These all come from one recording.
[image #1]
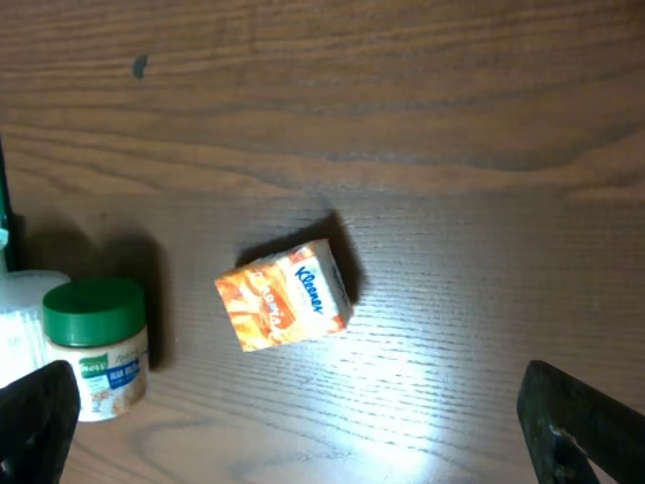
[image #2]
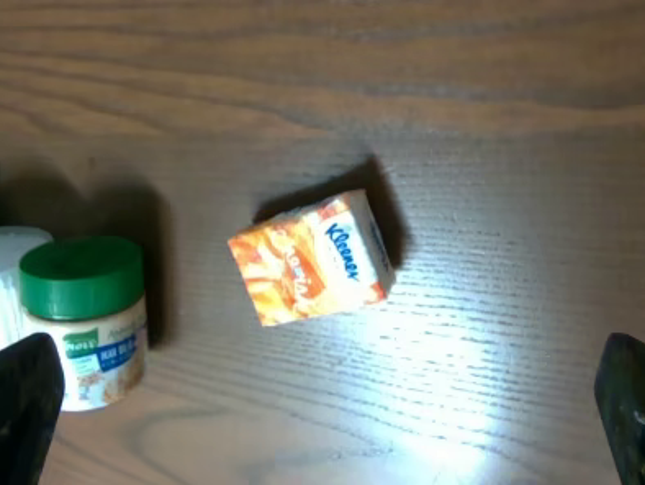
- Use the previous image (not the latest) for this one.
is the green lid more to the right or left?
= left
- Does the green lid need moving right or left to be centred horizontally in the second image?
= right
